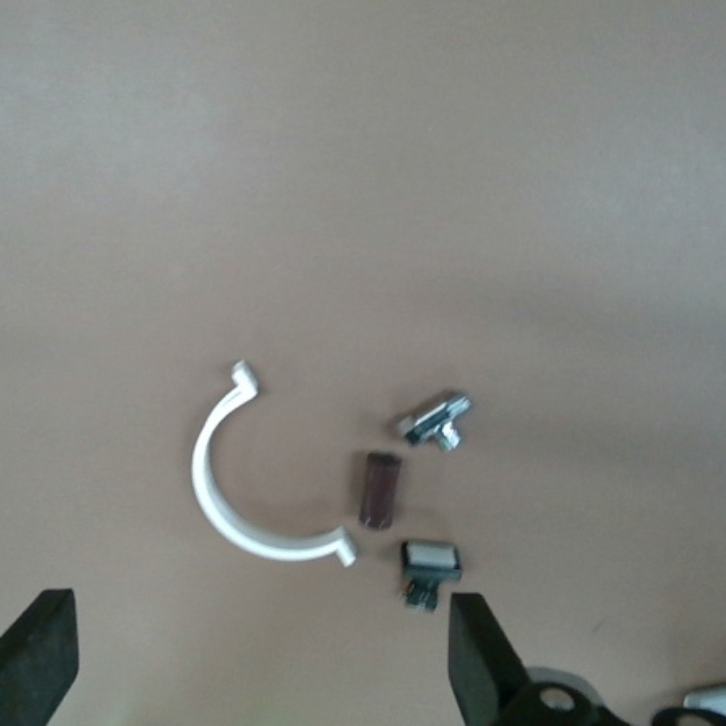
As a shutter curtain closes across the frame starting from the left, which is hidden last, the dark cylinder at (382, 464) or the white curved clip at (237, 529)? the dark cylinder
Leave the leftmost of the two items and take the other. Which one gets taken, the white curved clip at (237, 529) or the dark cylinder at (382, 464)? the dark cylinder
